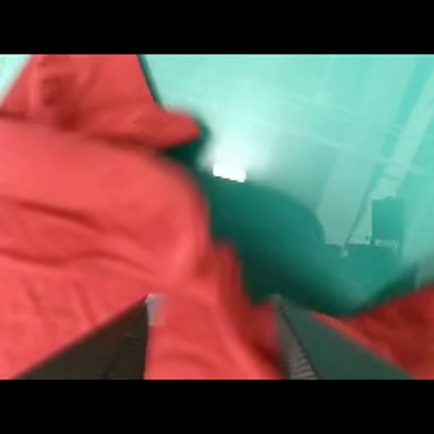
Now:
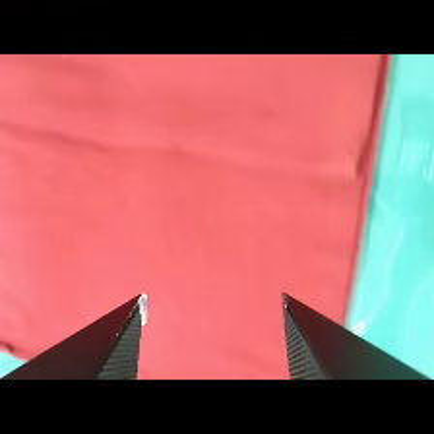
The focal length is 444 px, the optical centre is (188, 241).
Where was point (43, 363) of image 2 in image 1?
on the gripper
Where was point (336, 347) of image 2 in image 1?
on the gripper
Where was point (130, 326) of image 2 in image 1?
on the gripper
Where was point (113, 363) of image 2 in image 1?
on the gripper
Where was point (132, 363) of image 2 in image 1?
on the gripper
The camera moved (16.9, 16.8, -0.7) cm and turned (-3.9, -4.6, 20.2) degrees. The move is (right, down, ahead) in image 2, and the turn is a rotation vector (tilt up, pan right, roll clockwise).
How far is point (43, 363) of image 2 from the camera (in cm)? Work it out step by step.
In image 1: it moves with the camera, so can't triangulate
Depth by eye ≈ 11.0 cm
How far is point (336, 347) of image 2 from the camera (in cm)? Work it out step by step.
In image 1: it moves with the camera, so can't triangulate
Depth by eye ≈ 12.6 cm
